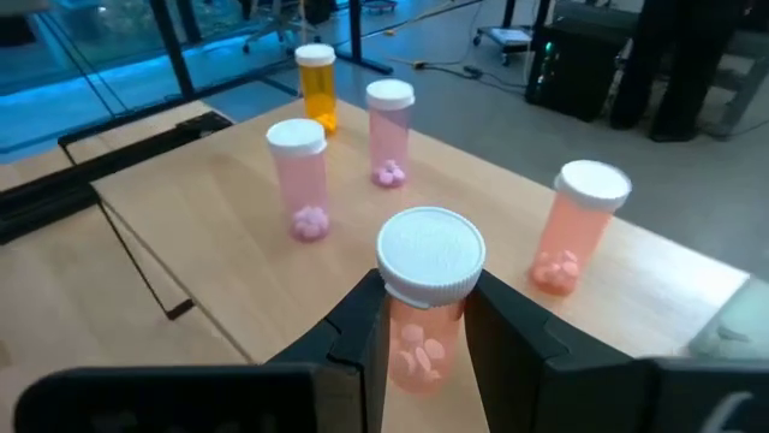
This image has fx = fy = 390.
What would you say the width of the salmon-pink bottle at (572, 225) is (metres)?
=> about 0.024 m
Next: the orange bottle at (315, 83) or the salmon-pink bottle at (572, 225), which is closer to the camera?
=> the salmon-pink bottle
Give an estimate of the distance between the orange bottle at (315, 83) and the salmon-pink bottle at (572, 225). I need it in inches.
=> about 7.8 in
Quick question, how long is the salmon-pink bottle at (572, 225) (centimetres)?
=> about 6.4 cm
